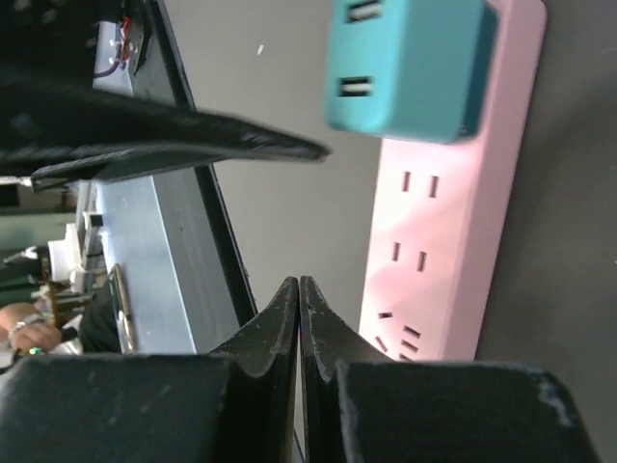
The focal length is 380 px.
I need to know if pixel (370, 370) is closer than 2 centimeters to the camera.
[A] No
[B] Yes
[A]
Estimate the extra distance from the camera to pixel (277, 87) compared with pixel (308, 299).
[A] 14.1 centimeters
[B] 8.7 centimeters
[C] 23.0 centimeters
[A]
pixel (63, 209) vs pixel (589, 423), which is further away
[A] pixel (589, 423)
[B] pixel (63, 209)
[B]
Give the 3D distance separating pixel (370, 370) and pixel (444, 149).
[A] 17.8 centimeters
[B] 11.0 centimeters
[B]
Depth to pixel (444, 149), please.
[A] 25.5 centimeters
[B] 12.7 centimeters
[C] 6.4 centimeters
[B]
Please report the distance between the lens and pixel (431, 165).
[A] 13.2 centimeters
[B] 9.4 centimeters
[A]
